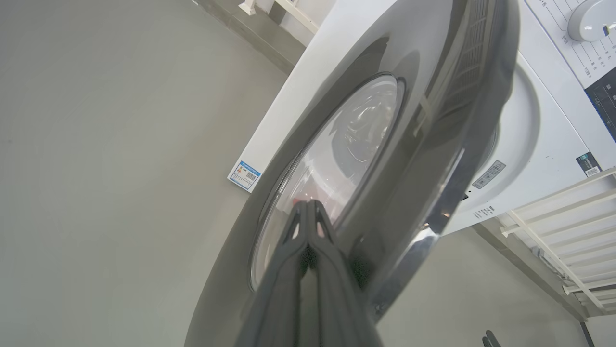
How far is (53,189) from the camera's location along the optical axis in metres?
0.50

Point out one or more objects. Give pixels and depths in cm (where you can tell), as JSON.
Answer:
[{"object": "white railing", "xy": [553, 227]}, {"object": "blue label", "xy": [245, 176], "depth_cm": 63.1}]

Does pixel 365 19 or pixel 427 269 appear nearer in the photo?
pixel 365 19

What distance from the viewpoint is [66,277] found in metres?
0.44

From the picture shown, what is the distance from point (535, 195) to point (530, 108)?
8.36 inches

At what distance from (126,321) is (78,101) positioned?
595 millimetres

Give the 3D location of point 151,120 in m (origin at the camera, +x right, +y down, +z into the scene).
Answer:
(-0.501, -0.154, 0.742)

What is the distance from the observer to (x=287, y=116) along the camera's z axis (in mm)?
494

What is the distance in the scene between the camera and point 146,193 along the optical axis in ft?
2.04

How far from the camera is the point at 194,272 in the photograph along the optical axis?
593 mm

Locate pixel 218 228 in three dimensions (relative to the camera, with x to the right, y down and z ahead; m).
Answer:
(-0.265, 0.177, 0.693)

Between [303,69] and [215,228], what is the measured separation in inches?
20.08

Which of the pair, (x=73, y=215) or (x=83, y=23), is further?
(x=83, y=23)

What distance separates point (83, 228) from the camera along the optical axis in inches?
19.68

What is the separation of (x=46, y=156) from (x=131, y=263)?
325mm

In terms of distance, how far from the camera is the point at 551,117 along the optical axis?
402 millimetres

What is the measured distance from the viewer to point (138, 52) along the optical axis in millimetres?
845
